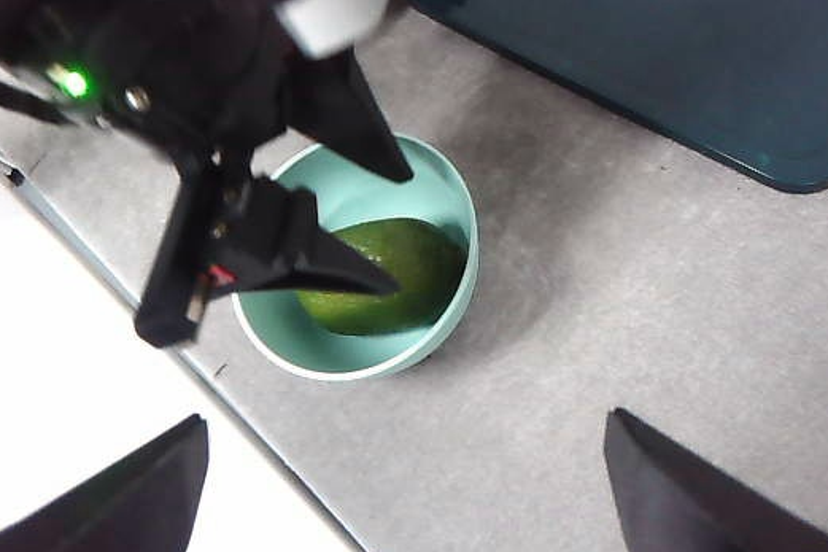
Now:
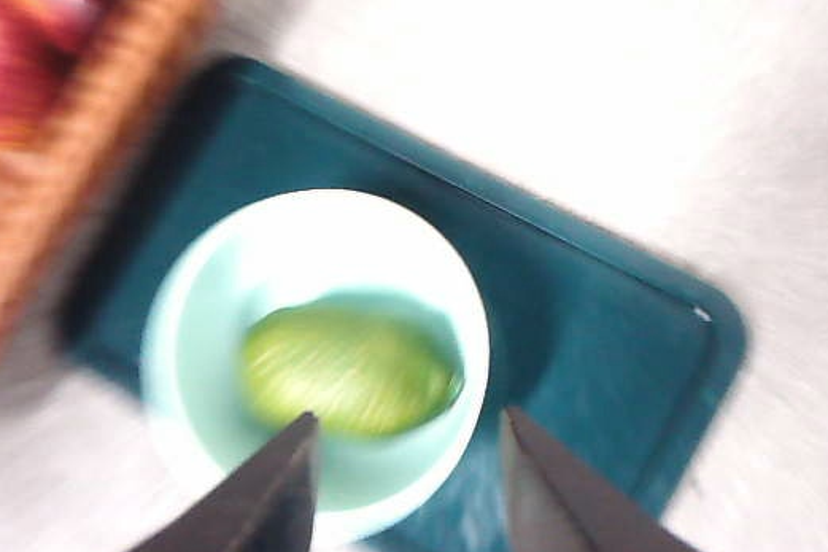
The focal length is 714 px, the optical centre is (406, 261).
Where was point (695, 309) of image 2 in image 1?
out of view
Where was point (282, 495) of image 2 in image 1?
on the gripper
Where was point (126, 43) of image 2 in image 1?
out of view
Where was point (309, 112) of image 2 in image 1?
out of view
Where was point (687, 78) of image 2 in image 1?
out of view
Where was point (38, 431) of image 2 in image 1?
[376, 53]
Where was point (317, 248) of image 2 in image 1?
out of view
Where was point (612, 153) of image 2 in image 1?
out of view
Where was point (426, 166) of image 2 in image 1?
out of view
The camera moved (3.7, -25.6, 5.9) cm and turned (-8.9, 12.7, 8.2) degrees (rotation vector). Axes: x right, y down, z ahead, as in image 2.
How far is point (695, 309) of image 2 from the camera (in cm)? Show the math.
Same point in image 1: out of view, so can't triangulate
Estimated depth ≈ 28.3 cm
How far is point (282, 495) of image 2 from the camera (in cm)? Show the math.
Same point in image 1: it moves with the camera, so can't triangulate
Estimated depth ≈ 9.6 cm
